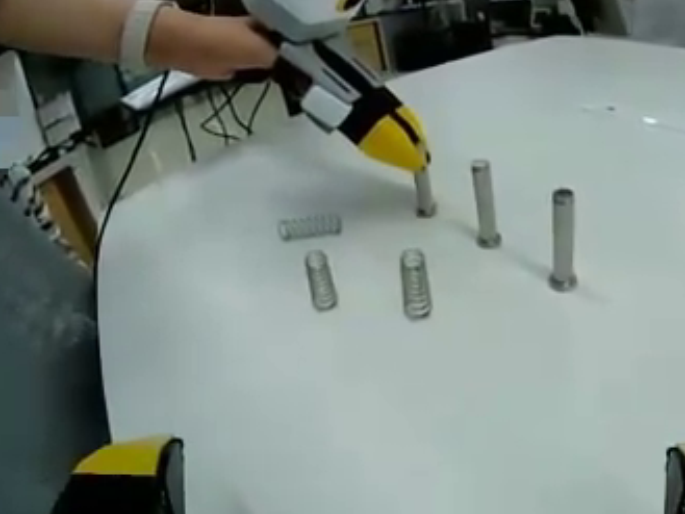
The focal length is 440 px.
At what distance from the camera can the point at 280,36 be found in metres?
0.277

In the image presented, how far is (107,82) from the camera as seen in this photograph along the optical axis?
4772 mm

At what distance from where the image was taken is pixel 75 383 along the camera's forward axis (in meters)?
0.303

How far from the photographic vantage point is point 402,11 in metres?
4.369

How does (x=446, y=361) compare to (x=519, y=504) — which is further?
(x=446, y=361)

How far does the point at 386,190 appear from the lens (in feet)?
1.287

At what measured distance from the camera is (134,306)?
0.345 m

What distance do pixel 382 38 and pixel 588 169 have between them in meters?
4.750

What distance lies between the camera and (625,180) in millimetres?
303

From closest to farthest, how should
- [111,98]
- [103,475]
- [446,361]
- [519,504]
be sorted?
[103,475] < [519,504] < [446,361] < [111,98]

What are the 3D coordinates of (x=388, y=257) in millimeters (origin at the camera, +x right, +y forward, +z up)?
(31, 301, 0)

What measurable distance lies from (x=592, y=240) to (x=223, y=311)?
254 mm

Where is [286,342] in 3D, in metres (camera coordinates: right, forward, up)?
(-0.034, 0.256, -0.050)

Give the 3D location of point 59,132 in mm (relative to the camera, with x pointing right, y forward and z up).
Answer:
(-3787, 4768, 1591)

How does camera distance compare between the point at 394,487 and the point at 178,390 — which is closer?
the point at 394,487

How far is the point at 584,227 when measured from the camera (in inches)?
10.48

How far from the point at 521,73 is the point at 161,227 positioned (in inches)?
24.46

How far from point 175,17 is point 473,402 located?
1.047 feet

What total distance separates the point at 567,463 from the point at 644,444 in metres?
0.034

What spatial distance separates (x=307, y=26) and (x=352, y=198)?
0.557 ft

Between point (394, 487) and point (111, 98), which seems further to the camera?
point (111, 98)

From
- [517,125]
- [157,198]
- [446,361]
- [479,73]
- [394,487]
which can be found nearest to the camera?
[394,487]

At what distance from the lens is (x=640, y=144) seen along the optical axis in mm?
348
